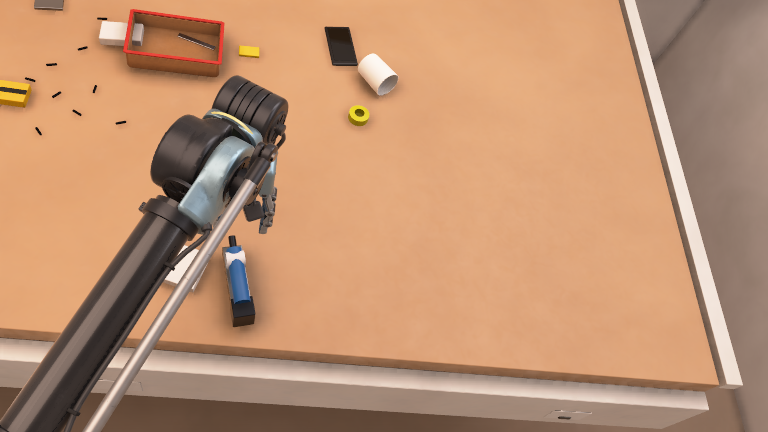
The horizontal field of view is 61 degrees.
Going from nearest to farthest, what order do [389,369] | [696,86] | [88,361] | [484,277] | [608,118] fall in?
1. [88,361]
2. [389,369]
3. [484,277]
4. [608,118]
5. [696,86]

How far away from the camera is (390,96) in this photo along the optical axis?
5.243 feet

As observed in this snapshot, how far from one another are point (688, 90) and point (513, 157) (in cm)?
168.2

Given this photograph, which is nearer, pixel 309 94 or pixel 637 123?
pixel 309 94

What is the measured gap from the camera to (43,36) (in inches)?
57.40

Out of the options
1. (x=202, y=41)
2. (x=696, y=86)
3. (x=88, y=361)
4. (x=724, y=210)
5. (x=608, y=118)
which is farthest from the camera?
(x=696, y=86)

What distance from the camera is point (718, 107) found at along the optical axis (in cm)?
265.5

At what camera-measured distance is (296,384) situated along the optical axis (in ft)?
4.153

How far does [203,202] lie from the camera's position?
740 mm

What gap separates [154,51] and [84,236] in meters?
0.486

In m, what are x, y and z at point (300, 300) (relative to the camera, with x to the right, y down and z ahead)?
(-0.163, 0.165, 1.276)

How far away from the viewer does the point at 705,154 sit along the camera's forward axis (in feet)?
8.857

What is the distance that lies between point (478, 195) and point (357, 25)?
1.856 feet

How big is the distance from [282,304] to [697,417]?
1.749 m

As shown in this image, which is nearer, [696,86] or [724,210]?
[724,210]

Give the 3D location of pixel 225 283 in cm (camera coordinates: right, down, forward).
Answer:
(-30.6, 13.0, 125.9)

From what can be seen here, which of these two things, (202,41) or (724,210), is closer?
(202,41)

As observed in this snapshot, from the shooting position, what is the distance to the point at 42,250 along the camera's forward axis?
1212mm

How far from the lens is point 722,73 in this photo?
2656mm

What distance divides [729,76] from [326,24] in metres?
1.797

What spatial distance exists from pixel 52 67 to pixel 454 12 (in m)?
1.024

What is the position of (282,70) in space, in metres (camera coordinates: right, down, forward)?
(-0.243, -0.348, 1.563)

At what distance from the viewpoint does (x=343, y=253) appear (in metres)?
1.350
